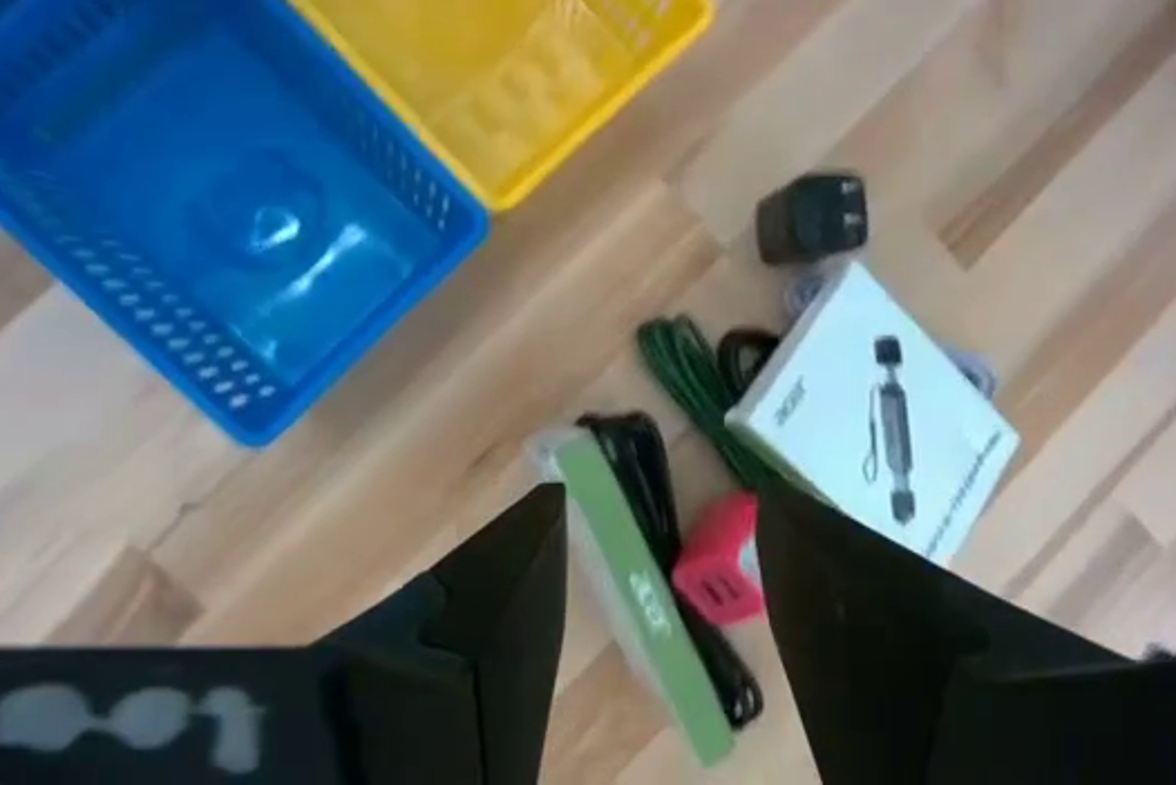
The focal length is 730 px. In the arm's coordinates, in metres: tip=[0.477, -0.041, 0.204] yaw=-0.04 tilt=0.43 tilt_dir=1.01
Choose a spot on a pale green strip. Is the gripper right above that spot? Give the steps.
Pale green strip: at (640, 607)
Going straight down, the gripper lands at: (549, 457)
Error right in the image ≈ 0.029 m
Error up in the image ≈ -0.048 m
Image right, in the arm's axes = (cos(yaw), sin(yaw)) = (cos(-0.04), sin(-0.04)) = (0.999, -0.040)
Image up, in the arm's axes = (-sin(yaw), cos(yaw)) = (0.040, 0.999)
Move = error right × image right + error up × image up = 0.029 × (0.999, -0.040) + (-0.048) × (0.040, 0.999) = (0.027, -0.049) m
New position = tip + move = (0.477, -0.041) + (0.027, -0.049) = (0.504, -0.090) m
Length of the move = √(0.027² + (-0.049)²) = 0.056 m
Lined up (within 0.02 m)? 0.056 ≥ 0.02, so no
